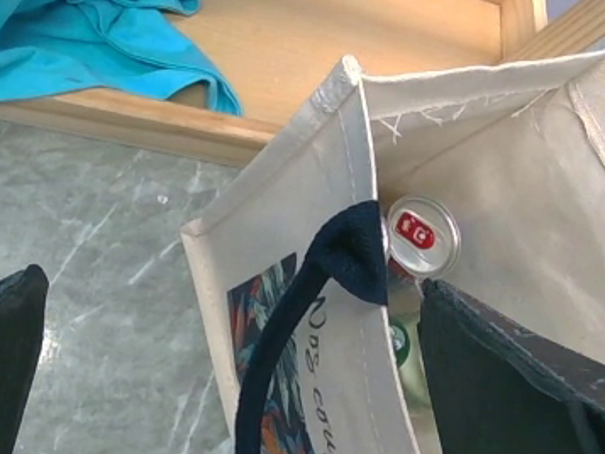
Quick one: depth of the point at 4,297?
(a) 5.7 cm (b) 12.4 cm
b
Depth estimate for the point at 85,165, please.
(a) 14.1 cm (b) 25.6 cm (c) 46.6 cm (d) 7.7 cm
c
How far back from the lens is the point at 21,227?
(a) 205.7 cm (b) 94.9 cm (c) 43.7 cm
c
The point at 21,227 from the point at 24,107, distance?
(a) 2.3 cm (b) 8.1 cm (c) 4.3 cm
b
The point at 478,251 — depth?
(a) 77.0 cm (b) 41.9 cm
b
